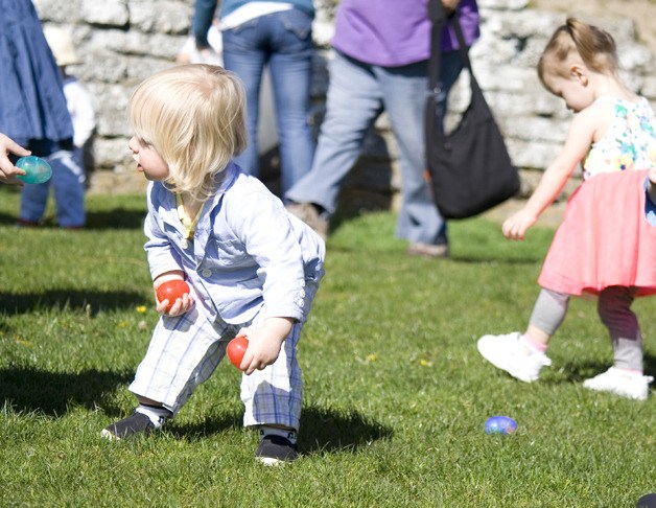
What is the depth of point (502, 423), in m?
7.101
